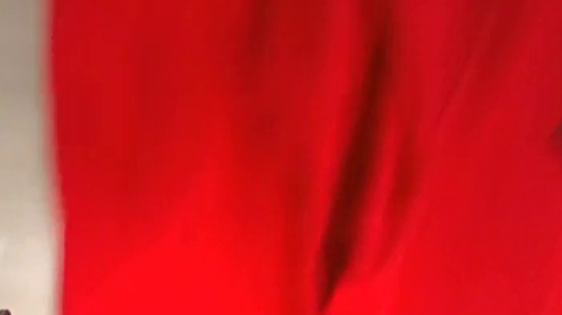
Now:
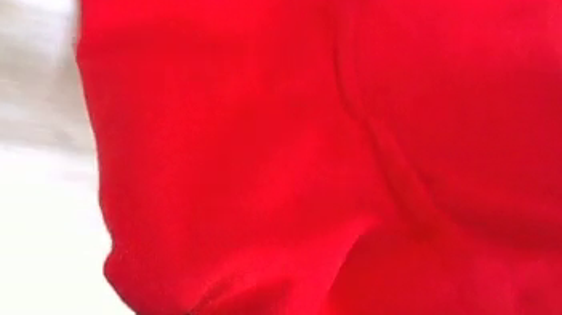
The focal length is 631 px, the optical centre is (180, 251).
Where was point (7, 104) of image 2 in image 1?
out of view
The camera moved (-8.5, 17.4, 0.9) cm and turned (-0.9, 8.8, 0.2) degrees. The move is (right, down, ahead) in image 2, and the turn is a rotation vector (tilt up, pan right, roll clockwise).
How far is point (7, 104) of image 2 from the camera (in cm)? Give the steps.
Same point in image 1: out of view, so can't triangulate
Estimated depth ≈ 24.1 cm
